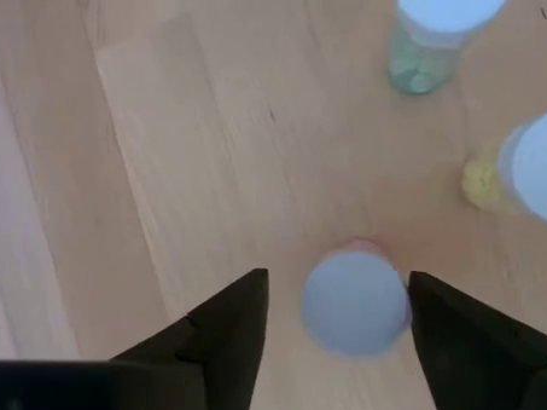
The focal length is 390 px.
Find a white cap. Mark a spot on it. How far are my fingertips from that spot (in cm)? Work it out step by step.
Where the fingertips would meet: pixel (340, 290), depth ≈ 11.0 cm
White cap: pixel (355, 301), depth ≈ 9.7 cm
Ahead = object depth − fingertip depth = 9.7 − 11.0 = -1.3 cm
Right of the fingertips ≈ 0.3 cm
Down from the fingertips ≈ 0.1 cm
Straight-line distance = √(ahead² + right² + down²) = √((-1.3)² + 0.3² + 0.1²) = 1.3 cm
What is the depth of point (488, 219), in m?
0.15
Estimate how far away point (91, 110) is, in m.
0.17
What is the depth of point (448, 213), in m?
0.15
